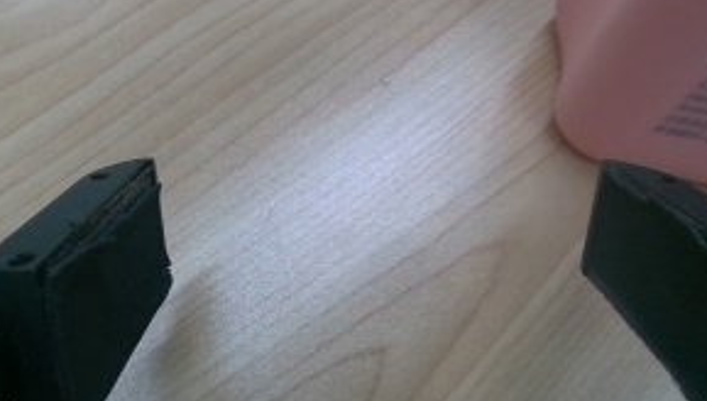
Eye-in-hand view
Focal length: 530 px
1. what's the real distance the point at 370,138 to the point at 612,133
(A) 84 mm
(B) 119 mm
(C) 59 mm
C
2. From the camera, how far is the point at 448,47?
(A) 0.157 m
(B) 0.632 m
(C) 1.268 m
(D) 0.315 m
A
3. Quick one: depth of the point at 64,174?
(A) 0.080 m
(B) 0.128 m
B
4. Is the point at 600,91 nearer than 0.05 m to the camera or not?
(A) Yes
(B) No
B
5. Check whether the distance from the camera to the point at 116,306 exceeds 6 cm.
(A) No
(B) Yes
B
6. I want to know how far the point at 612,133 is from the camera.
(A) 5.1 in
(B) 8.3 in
A
